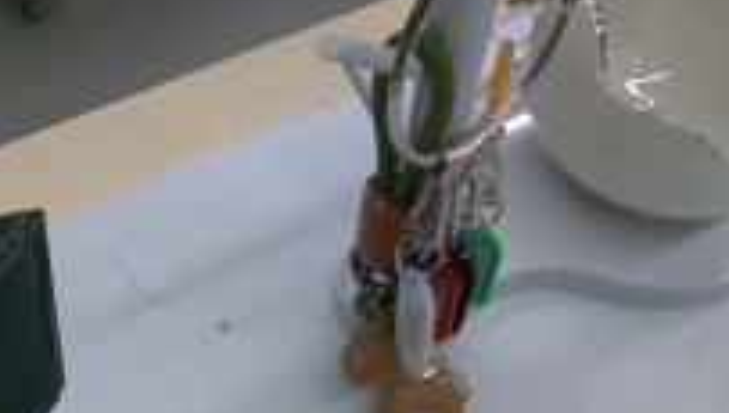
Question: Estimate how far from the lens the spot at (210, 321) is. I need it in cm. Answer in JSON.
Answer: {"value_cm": 32.8}

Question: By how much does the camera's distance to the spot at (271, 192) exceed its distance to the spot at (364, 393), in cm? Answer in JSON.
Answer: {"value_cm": 6.6}

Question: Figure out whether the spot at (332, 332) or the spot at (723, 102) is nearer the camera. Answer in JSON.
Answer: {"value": "spot at (332, 332)"}

